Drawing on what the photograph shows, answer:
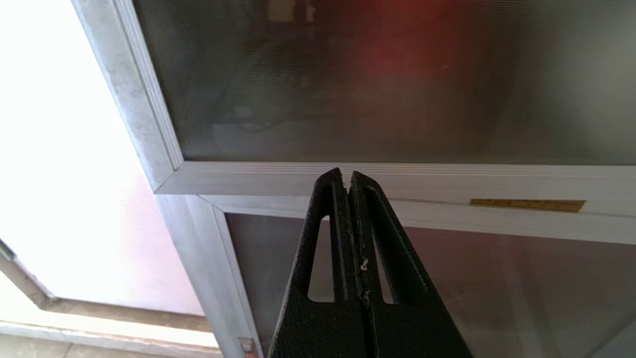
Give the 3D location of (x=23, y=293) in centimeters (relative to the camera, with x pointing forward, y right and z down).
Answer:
(101.9, -77.3, 29.9)

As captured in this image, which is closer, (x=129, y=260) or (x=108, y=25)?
(x=108, y=25)

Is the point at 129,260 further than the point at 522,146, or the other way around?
the point at 129,260

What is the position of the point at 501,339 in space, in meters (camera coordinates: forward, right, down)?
(0.511, 0.238, 0.208)

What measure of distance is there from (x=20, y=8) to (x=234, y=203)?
41.4 centimetres

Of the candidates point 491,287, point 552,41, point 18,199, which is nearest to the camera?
point 552,41

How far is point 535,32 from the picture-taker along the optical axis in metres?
0.25

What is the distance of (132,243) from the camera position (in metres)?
0.84

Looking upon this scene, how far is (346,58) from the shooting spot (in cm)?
27.2

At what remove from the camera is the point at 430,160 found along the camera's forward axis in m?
0.32

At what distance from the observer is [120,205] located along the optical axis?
75.9 centimetres

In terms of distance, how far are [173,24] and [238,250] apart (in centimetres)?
24.2

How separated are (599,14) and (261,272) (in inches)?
14.69

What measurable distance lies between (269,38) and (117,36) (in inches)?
4.15

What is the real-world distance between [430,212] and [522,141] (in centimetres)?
9.1

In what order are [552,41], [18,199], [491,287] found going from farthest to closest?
1. [18,199]
2. [491,287]
3. [552,41]

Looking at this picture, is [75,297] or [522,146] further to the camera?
[75,297]

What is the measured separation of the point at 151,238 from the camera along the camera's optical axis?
0.82 m

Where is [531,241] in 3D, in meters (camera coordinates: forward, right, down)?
(0.366, 0.196, 0.057)

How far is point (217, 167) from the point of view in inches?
13.85

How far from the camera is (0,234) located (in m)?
0.89

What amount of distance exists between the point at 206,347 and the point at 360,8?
106.8 cm

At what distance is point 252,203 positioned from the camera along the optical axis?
369mm
